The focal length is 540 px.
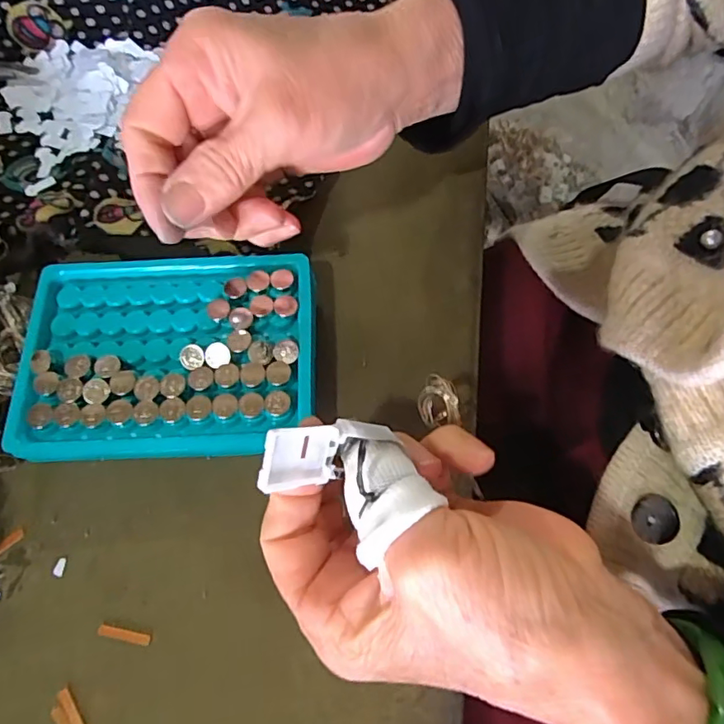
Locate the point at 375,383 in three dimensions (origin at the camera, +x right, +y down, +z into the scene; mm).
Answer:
(7, 11, 268)

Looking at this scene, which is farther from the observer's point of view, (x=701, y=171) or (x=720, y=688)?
(x=701, y=171)

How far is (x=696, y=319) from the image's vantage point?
0.695ft

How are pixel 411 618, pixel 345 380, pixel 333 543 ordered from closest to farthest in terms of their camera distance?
1. pixel 411 618
2. pixel 333 543
3. pixel 345 380

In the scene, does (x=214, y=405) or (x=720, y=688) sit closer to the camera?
(x=720, y=688)

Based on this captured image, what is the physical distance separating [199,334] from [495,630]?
181 mm

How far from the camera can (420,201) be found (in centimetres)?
31.3

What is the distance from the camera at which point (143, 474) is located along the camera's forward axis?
0.244 metres

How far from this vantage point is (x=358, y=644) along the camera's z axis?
15.8cm

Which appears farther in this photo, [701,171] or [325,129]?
[701,171]

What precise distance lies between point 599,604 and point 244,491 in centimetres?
15.0

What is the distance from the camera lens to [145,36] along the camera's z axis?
344 mm

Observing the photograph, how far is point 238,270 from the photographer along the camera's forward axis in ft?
0.878

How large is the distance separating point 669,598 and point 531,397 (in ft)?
0.447

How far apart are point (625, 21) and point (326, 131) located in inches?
6.98

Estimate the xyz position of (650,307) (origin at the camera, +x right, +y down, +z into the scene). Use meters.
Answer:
(0.118, -0.022, 0.220)

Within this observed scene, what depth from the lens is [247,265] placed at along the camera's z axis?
26.7 cm

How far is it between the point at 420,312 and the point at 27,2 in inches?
12.01

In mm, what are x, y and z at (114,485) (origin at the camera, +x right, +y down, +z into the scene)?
(-113, 56, 243)

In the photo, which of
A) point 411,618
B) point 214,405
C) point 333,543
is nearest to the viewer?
point 411,618

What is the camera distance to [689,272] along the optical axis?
8.71 inches

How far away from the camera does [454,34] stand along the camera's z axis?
22.6 centimetres

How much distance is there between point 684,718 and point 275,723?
14.1 centimetres
